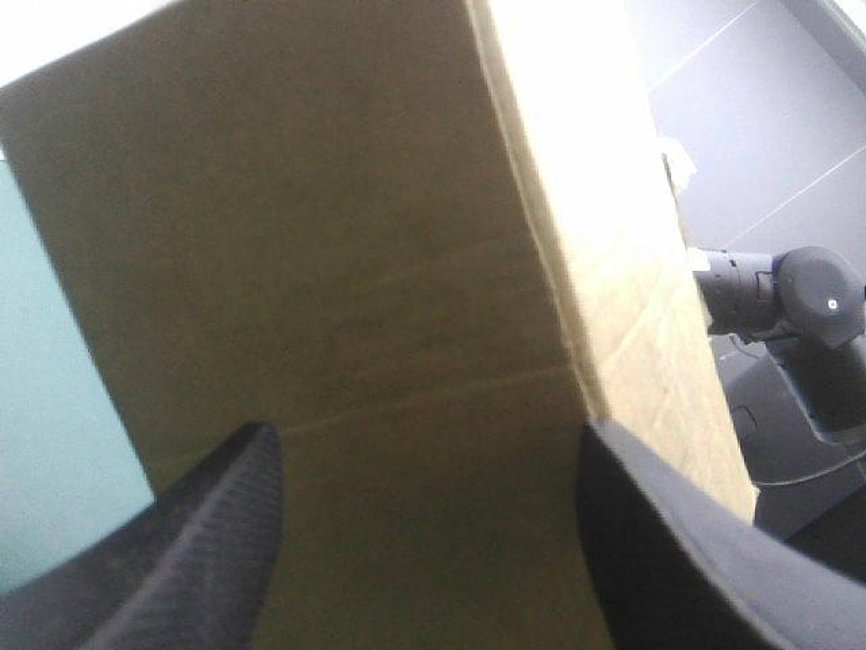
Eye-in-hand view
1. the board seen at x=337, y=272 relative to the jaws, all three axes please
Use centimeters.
1.8 centimetres left, 3.1 centimetres up and 1.8 centimetres forward
